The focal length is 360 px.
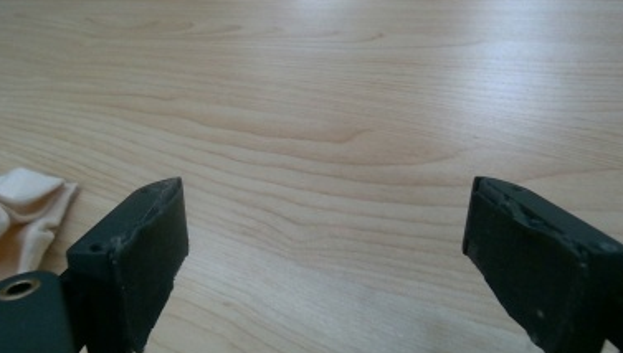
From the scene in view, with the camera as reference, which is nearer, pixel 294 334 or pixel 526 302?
pixel 526 302

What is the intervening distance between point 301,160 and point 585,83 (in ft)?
0.516

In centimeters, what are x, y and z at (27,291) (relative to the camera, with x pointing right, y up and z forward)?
(-4.8, -1.9, 5.8)

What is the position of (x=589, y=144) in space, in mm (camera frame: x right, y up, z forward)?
(128, 15, 171)

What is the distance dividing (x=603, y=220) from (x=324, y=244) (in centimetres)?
11.1

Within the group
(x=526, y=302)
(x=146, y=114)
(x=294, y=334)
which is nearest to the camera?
(x=526, y=302)

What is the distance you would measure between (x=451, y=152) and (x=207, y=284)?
0.130 metres

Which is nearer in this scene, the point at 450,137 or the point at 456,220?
the point at 456,220

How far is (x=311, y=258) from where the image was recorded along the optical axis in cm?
15.3

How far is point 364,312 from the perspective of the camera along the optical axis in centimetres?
13.6

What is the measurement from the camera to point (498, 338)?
0.124m

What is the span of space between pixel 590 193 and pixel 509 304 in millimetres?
111

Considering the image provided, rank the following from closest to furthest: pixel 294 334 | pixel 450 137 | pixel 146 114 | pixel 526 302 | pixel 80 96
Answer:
1. pixel 526 302
2. pixel 294 334
3. pixel 450 137
4. pixel 146 114
5. pixel 80 96

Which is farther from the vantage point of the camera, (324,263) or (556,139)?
(556,139)

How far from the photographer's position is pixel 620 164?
0.162 m

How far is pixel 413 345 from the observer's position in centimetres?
12.6

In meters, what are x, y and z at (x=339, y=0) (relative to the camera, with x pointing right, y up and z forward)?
(0.023, 0.146, 0.299)

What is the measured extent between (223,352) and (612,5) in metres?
0.305

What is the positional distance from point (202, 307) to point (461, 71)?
0.629 ft

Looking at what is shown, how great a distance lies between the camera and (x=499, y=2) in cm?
26.1

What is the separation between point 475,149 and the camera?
17.8cm

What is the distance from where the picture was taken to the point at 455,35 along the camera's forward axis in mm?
243

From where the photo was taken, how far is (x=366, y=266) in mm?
147
